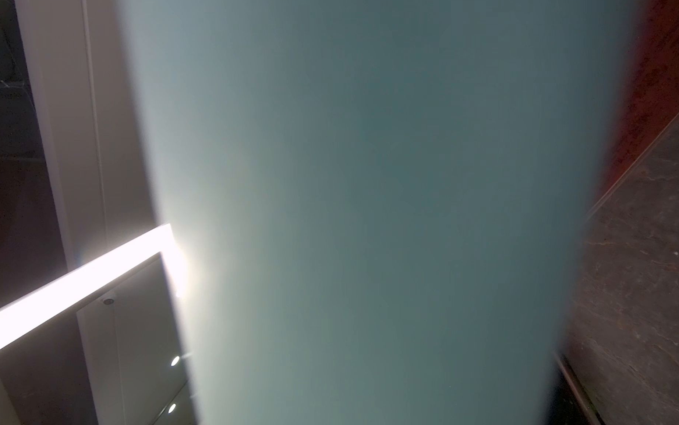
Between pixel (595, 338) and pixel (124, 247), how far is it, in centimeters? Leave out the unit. 97.9
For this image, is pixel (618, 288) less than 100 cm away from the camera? Yes
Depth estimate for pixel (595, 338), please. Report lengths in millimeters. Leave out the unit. 404
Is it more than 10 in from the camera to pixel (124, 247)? Yes
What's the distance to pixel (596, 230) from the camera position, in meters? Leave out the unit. 0.477
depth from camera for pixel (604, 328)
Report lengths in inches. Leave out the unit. 15.6
